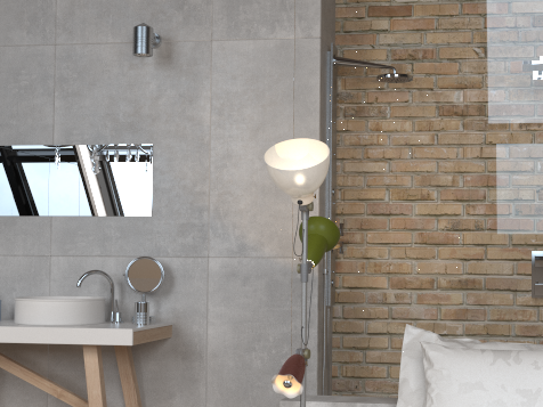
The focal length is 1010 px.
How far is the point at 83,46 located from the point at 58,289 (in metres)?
1.30

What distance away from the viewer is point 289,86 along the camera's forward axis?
17.1ft

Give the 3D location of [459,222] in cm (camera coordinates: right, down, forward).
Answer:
(82, 8, 435)

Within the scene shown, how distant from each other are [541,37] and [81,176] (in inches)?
98.9

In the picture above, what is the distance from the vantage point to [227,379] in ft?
17.1

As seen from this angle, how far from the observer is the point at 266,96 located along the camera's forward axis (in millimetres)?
5244

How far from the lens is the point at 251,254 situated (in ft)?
17.1

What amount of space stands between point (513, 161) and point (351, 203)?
731mm

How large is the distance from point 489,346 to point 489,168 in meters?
0.80

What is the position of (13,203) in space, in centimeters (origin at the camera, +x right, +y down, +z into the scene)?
(-137, 0, 553)

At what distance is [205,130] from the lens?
5308 millimetres

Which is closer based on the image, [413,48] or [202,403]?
[413,48]

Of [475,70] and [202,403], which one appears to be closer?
[475,70]

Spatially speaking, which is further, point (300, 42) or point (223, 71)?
point (223, 71)

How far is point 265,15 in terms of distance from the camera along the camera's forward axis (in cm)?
527

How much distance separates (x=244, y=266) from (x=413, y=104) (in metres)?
1.34

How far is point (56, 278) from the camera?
5452 mm

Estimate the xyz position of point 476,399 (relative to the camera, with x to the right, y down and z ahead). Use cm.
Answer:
(76, 73, 369)

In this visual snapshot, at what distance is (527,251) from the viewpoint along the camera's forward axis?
4274 mm

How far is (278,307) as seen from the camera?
516cm

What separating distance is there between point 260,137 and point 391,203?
1.06 metres
